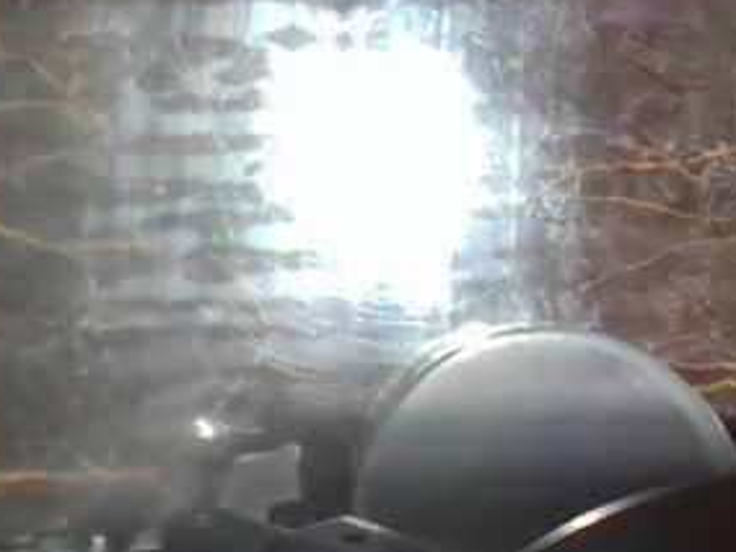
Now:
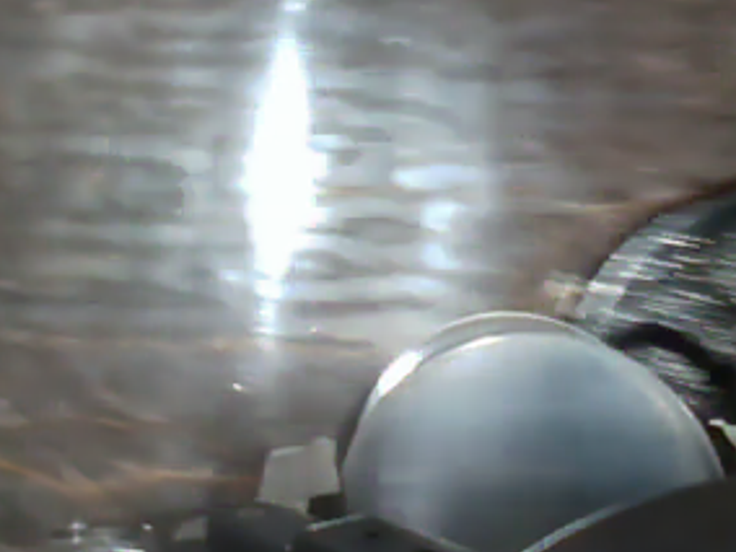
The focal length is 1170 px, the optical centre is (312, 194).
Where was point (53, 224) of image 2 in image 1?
[264, 227]
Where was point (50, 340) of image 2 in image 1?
[273, 383]
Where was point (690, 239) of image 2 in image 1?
out of view
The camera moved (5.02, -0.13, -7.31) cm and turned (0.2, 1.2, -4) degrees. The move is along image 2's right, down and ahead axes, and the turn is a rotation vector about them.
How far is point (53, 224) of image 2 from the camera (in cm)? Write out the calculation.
Same point in image 1: (264, 227)
Lens distortion: small
With the camera's turn undone = (264, 227) rotated by (-0.2, -1.2, 4) degrees = (237, 227)
Parallax in x = 237 − 53 = 184 px
Pixels from centre = 237 − 312 = -75 px
Depth = (focal length × move right − pixels from centre × move ahead) / parallax = (1170 × 5.02 − (-75) × (-7.31)) / 184 = (5873.4 − 548.25) / 184 = 5325.15 / 184 = 28.9 cm
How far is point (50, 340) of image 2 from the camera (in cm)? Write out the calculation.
Same point in image 1: (273, 383)
Lens distortion: small
With the camera's turn undone = (273, 383) rotated by (-0.2, -1.2, 4) degrees = (235, 383)
Parallax in x = 235 − 50 = 185 px
Pixels from centre = 235 − 312 = -77 px
Depth = (focal length × move right − pixels from centre × move ahead) / parallax = (1170 × 5.02 − (-77) × (-7.31)) / 185 = (5873.4 − 562.87) / 185 = 5310.53 / 185 = 28.7 cm
